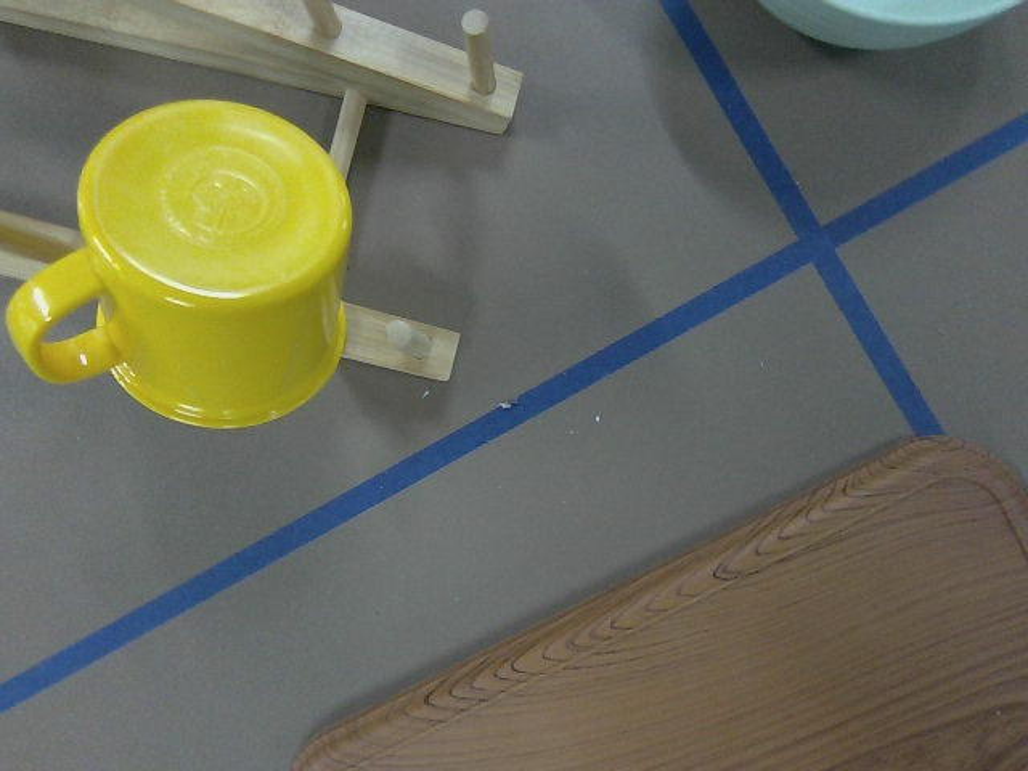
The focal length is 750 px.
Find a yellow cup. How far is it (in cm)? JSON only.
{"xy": [216, 217], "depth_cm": 18.6}
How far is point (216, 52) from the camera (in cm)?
28.3
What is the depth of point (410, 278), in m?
0.291
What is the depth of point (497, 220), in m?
0.292
